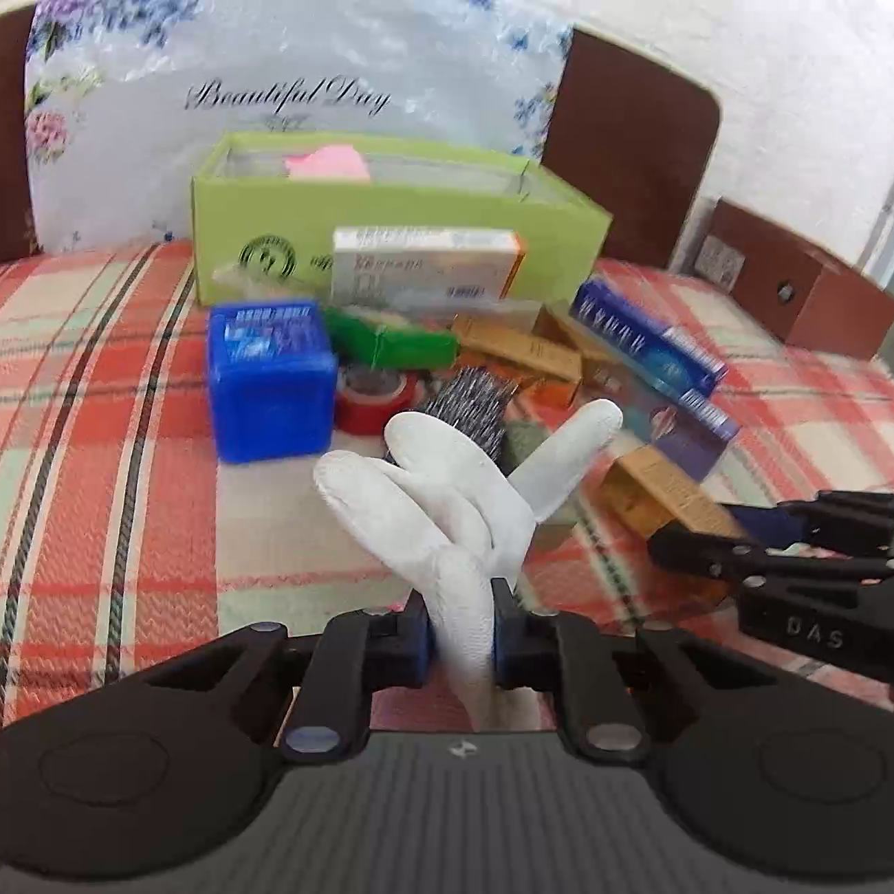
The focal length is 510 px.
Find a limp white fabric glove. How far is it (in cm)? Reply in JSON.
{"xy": [443, 520], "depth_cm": 15.2}
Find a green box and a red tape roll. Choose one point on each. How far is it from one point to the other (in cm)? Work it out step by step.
Green box: at (264, 225), depth ≈ 26.2 cm
Red tape roll: at (367, 395), depth ≈ 23.9 cm
Offset across the image ≈ 13.0 cm
Depth offset = 26.2 − 23.9 = 2.3 cm
Distance = √(offset across the image² + depth offset²) = √(13.0² + 2.3²) = 13.2 cm
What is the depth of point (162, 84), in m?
0.271
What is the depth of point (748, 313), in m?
0.507
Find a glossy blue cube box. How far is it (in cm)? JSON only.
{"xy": [271, 371], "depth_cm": 18.9}
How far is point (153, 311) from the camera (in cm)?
27.8
